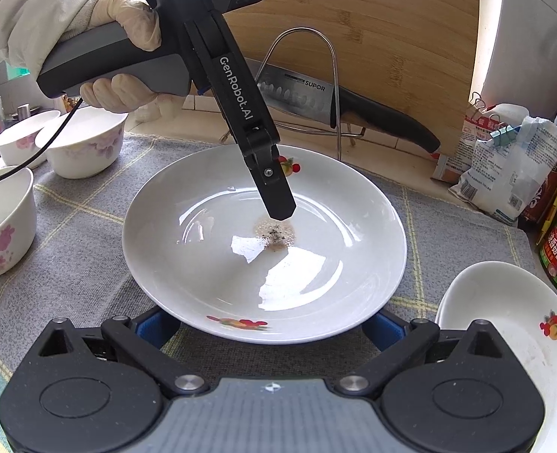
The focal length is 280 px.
- which nearer the point at <316, 45> vs the plate at pixel <265, 242>: The plate at pixel <265, 242>.
- which nearer the point at <414, 353> vs the point at <441, 165>: The point at <414, 353>.
- which nearer the point at <147, 306> vs the point at <62, 151>: The point at <147, 306>.
